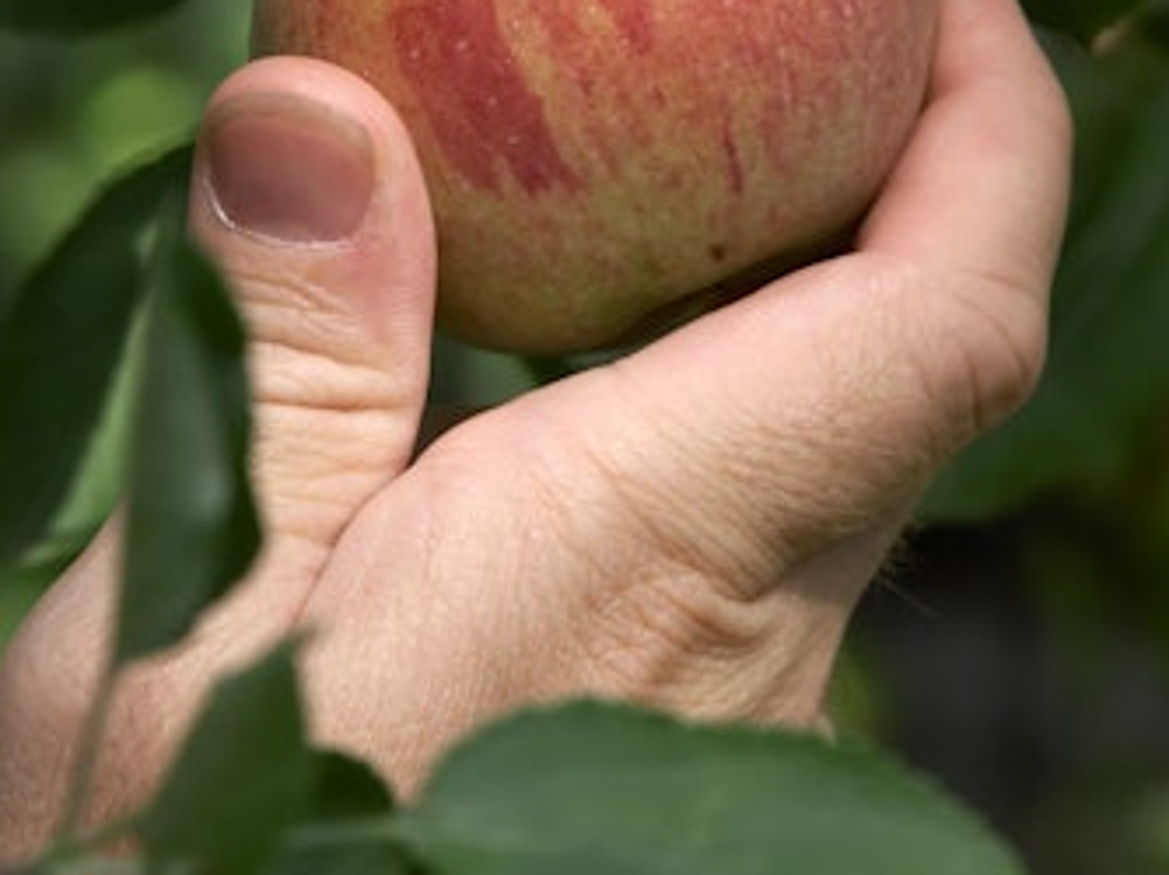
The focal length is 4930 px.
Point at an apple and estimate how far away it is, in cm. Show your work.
Pixel: (624, 26)
Endpoints: (260, 47), (932, 12)
Apparent span = √((932 - 260)² + (47 - 12)²) = 673 px
Real span ≈ 7.9 cm
Depth = focal length × real span / apparent span = 4930 × 7.9 / 673 = 57.9 cm
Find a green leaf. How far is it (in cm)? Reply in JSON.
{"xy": [775, 859], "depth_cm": 45.1}
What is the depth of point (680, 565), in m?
0.600
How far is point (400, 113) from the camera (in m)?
0.582
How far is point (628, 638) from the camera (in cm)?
60.1
